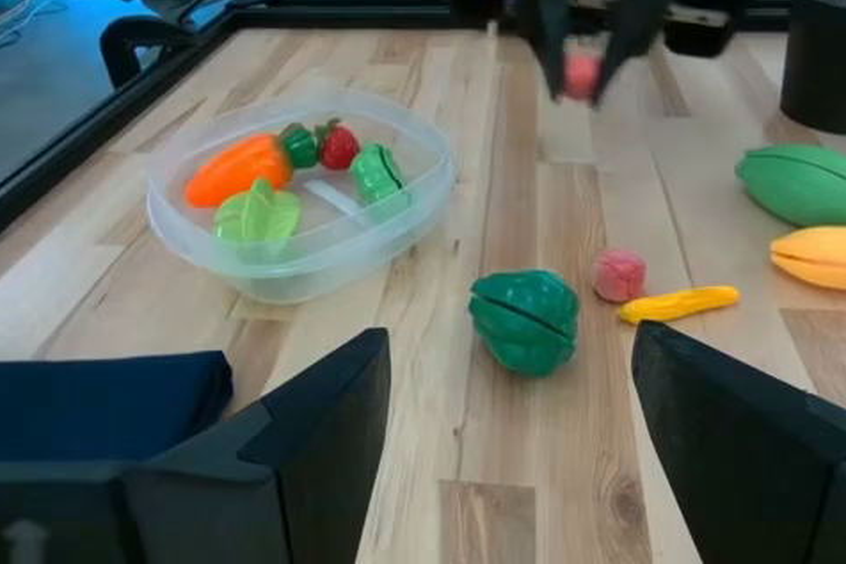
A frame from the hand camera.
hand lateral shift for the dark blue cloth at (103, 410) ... 163 millimetres to the left.
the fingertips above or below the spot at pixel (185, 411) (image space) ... Above.
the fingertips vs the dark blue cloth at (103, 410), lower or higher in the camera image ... Higher.
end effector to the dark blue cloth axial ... 113 millimetres.
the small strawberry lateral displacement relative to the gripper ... 93 millimetres to the left.
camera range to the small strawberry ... 408 millimetres.
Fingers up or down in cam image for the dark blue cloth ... Down.
